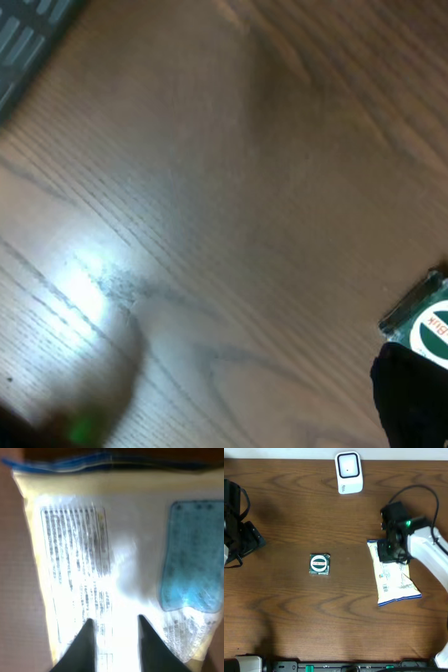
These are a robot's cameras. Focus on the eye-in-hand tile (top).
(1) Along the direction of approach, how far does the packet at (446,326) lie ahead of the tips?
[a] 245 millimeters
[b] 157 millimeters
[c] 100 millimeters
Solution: [b]
